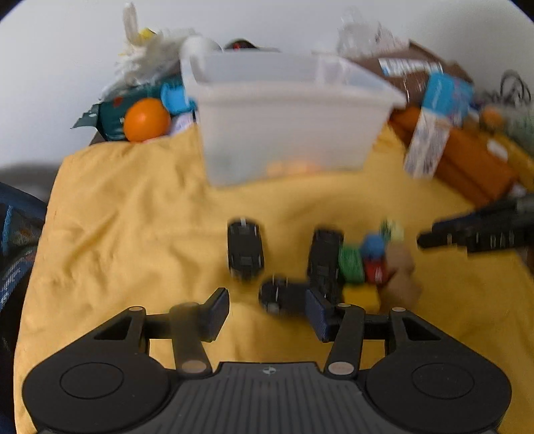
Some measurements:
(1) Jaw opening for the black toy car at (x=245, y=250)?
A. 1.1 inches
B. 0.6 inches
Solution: A. 1.1 inches
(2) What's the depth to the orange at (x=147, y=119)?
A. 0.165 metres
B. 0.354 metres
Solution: B. 0.354 metres
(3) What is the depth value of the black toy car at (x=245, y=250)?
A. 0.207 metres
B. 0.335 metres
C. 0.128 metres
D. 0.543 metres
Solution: A. 0.207 metres
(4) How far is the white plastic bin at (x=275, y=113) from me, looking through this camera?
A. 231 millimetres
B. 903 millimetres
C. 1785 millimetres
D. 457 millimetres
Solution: A. 231 millimetres
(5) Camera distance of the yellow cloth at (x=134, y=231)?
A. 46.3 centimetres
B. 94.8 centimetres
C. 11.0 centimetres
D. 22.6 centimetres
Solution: D. 22.6 centimetres
